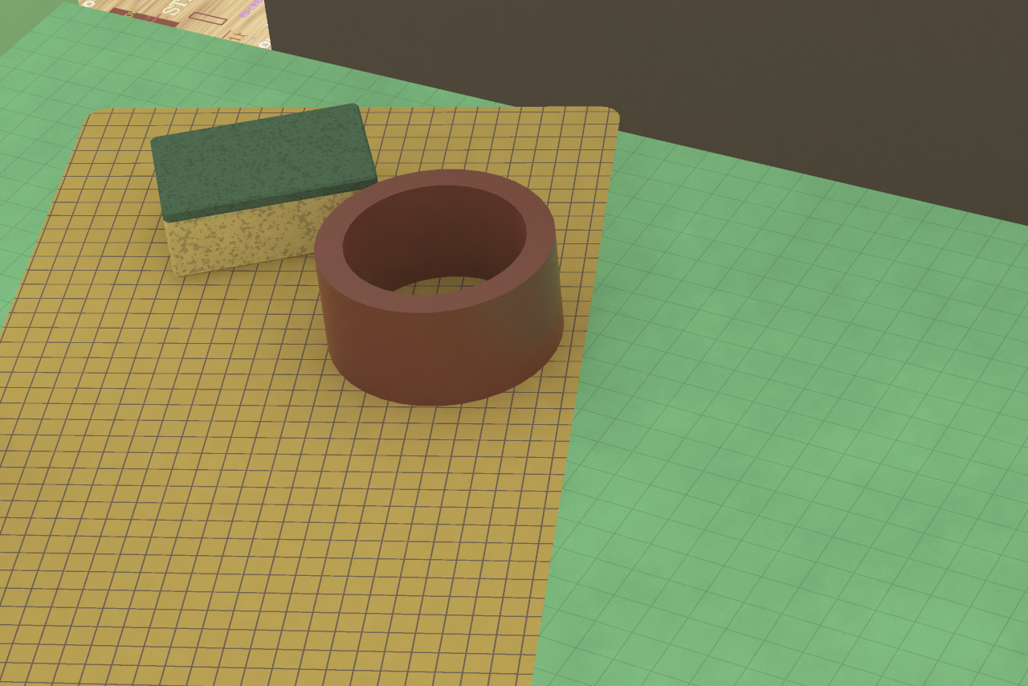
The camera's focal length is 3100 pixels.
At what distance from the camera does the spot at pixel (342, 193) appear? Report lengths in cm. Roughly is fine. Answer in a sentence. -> By my estimate, the spot at pixel (342, 193) is 133 centimeters from the camera.
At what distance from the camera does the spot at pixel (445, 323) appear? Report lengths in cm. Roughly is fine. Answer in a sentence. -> By my estimate, the spot at pixel (445, 323) is 124 centimeters from the camera.
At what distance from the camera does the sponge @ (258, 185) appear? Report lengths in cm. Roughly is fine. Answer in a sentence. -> By my estimate, the sponge @ (258, 185) is 133 centimeters from the camera.
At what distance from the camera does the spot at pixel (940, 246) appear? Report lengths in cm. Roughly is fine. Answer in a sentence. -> By my estimate, the spot at pixel (940, 246) is 132 centimeters from the camera.
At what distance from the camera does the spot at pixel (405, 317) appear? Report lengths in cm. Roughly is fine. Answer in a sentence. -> By my estimate, the spot at pixel (405, 317) is 124 centimeters from the camera.
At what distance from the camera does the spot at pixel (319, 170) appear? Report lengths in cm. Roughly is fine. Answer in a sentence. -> By my estimate, the spot at pixel (319, 170) is 134 centimeters from the camera.
